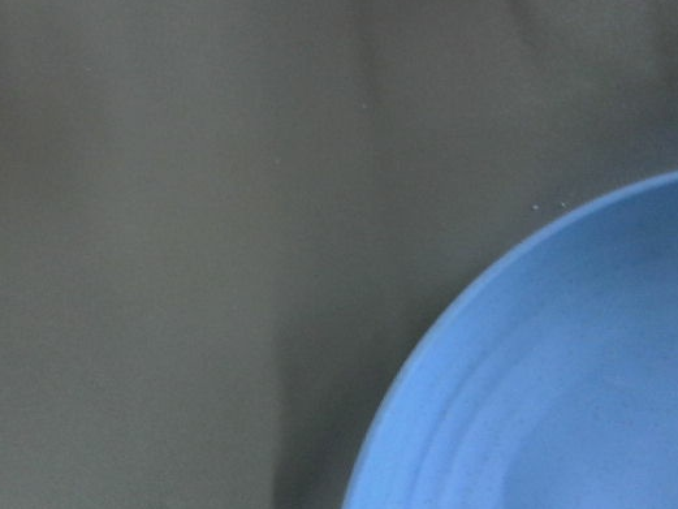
How far back from the lens is the spot at (x=303, y=479)? Reply in plain English. Measured from the camera, the spot at (x=303, y=479) is 17.1 cm away.
Let me know the depth of the spot at (x=43, y=73). Reply in plain English. Looking through the camera, the spot at (x=43, y=73) is about 17.5 cm away.
Work out how far the spot at (x=303, y=479) is from the spot at (x=538, y=307). Reply in plain English. The Euclidean distance from the spot at (x=303, y=479) to the spot at (x=538, y=307) measures 8.1 cm.
Let me know the depth of the spot at (x=106, y=264). Reply in plain English. From where the picture was taken, the spot at (x=106, y=264) is about 17.2 cm away.
So how far away from us is the spot at (x=233, y=168) in this picture? Reply in plain English. The camera is separated from the spot at (x=233, y=168) by 17.6 cm.
how far the spot at (x=86, y=412) from the spot at (x=130, y=113)
Reply in plain English. Between the spot at (x=86, y=412) and the spot at (x=130, y=113), the distance is 8.7 cm.
